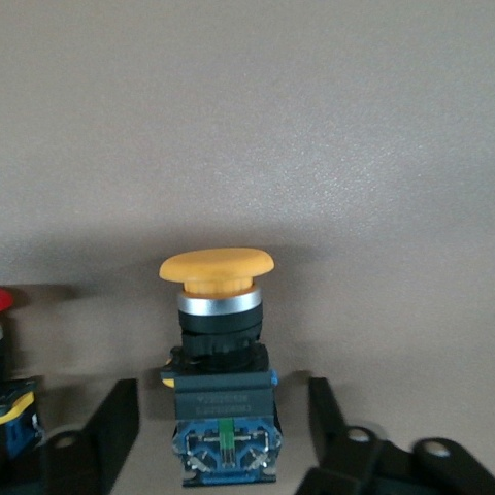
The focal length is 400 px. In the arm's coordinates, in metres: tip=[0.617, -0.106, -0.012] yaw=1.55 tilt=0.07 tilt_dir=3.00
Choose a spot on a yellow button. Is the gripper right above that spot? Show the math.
Yellow button: at (216, 356)
Where the gripper would land: (222, 394)
Offset right in the picture ≈ 0.000 m
Offset up in the picture ≈ 0.024 m
Picture right, in the arm's axes = (cos(yaw), sin(yaw)) = (cos(1.55), sin(1.55)) = (0.021, 1.000)
Picture up, in the arm's axes = (-sin(yaw), cos(yaw)) = (-1.000, 0.021)
Move = offset right * picture right + offset up * picture up = 0.000 * (0.021, 1.000) + 0.024 * (-1.000, 0.021) = (-0.024, 0.001) m
Goal = tip + move = (0.617, -0.106) + (-0.024, 0.001) = (0.593, -0.105) m
Distance to move = sqrt((-0.024)^2 + 0.001^2) = 0.024 m
Lined up (within 0.02 m)? 0.024 >= 0.02, so no
